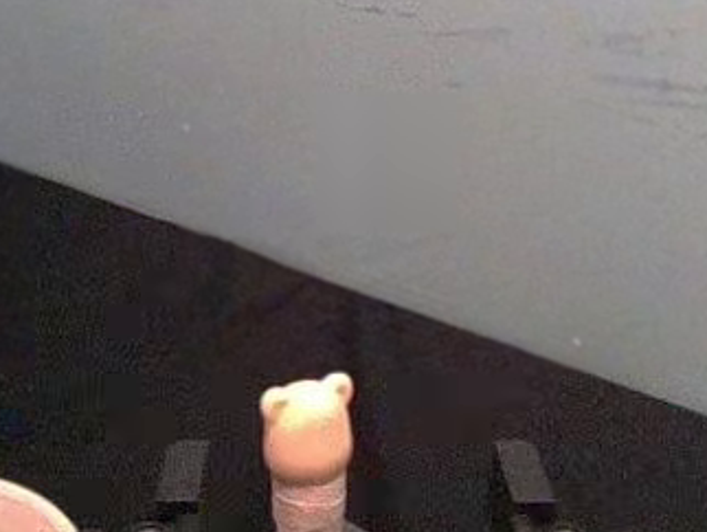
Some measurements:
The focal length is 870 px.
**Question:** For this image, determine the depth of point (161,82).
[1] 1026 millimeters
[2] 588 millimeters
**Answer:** [2] 588 millimeters

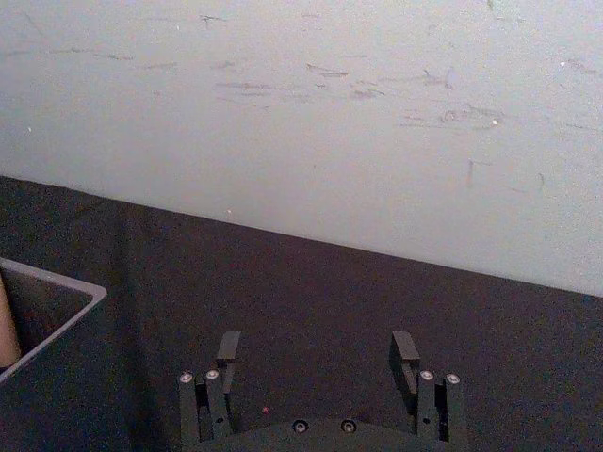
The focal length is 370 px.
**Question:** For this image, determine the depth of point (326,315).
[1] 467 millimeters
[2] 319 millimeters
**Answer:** [2] 319 millimeters

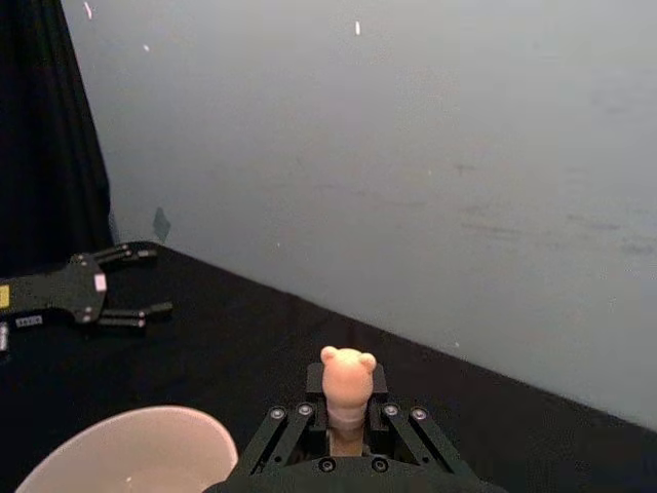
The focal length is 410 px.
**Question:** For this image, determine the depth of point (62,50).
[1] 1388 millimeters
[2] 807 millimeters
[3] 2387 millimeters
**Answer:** [2] 807 millimeters

